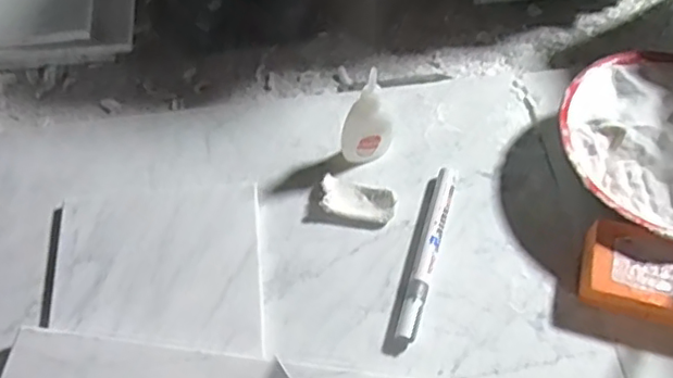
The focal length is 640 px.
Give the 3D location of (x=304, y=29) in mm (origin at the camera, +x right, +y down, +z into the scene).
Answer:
(-30, -153, 616)

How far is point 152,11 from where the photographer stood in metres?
0.621

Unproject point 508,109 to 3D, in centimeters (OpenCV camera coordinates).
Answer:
(14.8, -6.9, 55.6)

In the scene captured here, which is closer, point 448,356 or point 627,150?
point 448,356

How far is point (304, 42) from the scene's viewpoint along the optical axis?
0.609 metres

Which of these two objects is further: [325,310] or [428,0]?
[428,0]

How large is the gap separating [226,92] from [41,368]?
0.280m

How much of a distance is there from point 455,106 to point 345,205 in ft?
0.468

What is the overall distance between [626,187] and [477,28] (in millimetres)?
224

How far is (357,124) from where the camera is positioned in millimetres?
495

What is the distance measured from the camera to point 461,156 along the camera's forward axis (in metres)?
0.532

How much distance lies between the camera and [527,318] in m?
0.461

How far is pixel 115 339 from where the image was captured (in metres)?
0.432

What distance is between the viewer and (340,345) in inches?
17.36

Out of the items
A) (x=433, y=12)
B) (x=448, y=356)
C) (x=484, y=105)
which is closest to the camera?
(x=448, y=356)

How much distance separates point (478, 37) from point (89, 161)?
37.3 cm

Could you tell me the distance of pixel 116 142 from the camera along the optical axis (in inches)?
21.28

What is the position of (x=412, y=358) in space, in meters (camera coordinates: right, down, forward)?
(0.052, 0.115, 0.433)

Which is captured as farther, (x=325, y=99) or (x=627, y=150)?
(x=325, y=99)

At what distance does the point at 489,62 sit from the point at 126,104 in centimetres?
33.4

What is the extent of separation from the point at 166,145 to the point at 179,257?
0.112m

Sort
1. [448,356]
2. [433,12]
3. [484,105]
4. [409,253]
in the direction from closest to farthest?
1. [448,356]
2. [409,253]
3. [484,105]
4. [433,12]

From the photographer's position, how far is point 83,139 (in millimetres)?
543
